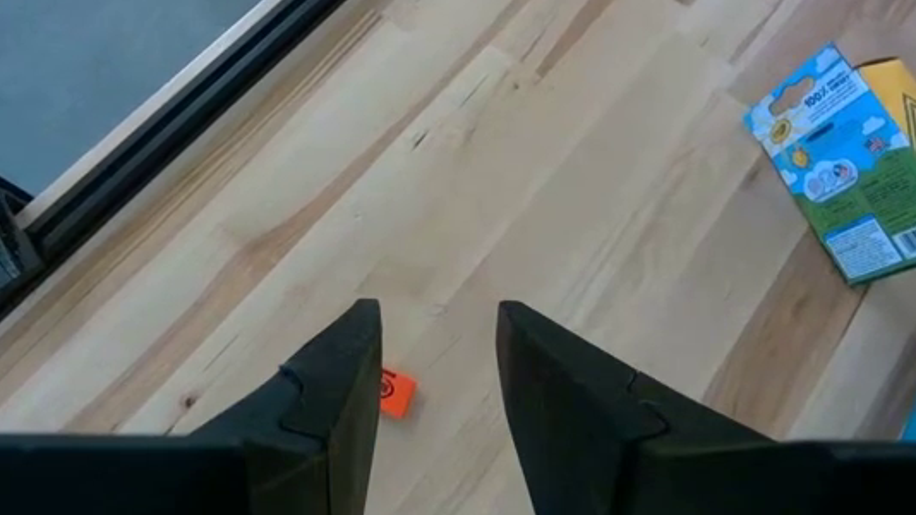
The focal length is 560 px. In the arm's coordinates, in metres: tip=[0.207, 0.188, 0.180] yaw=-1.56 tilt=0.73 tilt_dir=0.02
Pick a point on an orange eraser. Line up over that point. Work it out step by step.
Orange eraser: at (397, 383)
Where the gripper would land: (425, 408)
Gap right in the image ≈ -0.015 m
Gap up in the image ≈ 0.012 m
Image right, in the arm's axes = (cos(yaw), sin(yaw)) = (cos(-1.56), sin(-1.56)) = (0.011, -1.000)
Image up, in the arm's axes = (-sin(yaw), cos(yaw)) = (1.000, 0.011)
Move = gap right * image right + gap up * image up = -0.015 * (0.011, -1.000) + 0.012 * (1.000, 0.011) = (0.012, 0.015) m
New position = tip + move = (0.207, 0.188) + (0.012, 0.015) = (0.219, 0.203) m
Distance to move = sqrt(0.012^2 + 0.015^2) = 0.019 m
Lined up before the move (within 0.02 m)? 0.019 < 0.02, so yes
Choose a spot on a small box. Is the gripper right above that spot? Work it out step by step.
Small box: at (846, 129)
Where the gripper would land: (425, 408)
Gap right in the image ≈ 0.226 m
Gap up in the image ≈ 0.136 m
Image right, in the arm's axes = (cos(yaw), sin(yaw)) = (cos(-1.56), sin(-1.56)) = (0.011, -1.000)
Image up, in the arm's axes = (-sin(yaw), cos(yaw)) = (1.000, 0.011)
Move = gap right * image right + gap up * image up = 0.226 * (0.011, -1.000) + 0.136 * (1.000, 0.011) = (0.138, -0.225) m
New position = tip + move = (0.207, 0.188) + (0.138, -0.225) = (0.345, -0.037) m
Distance to move = sqrt(0.138^2 + (-0.225)^2) = 0.264 m
Lined up (within 0.02 m)? 0.264 >= 0.02, so no
